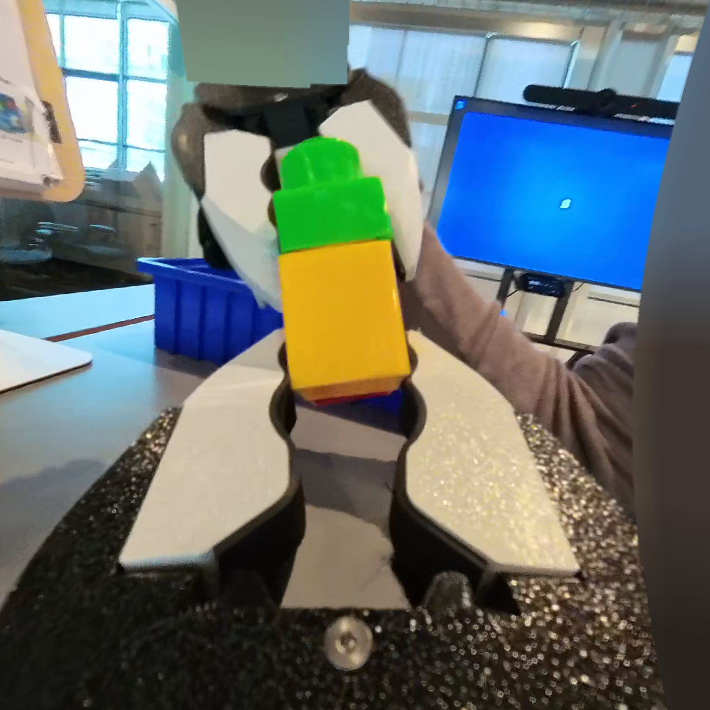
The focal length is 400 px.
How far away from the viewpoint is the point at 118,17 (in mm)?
4093

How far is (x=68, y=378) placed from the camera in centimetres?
35.9

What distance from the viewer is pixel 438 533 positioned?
0.067 metres

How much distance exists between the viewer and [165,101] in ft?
12.851

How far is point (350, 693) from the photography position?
44 mm

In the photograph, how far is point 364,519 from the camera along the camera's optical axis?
0.249 m

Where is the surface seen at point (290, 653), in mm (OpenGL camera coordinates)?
(-8, -37, -47)

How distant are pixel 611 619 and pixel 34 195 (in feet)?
1.751

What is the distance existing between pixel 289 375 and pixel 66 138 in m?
0.516

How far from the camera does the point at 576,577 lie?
0.061m

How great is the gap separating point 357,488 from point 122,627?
0.776 feet

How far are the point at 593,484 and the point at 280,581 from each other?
0.167 meters

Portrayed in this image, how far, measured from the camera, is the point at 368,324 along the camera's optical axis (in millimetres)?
106

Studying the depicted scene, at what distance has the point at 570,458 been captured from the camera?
0.082 metres

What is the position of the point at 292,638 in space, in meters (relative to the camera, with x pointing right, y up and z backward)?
(-0.008, -0.036, -0.049)

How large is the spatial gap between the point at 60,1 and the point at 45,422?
601.3 centimetres

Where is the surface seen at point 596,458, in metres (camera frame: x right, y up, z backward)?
(0.166, -0.073, -0.279)
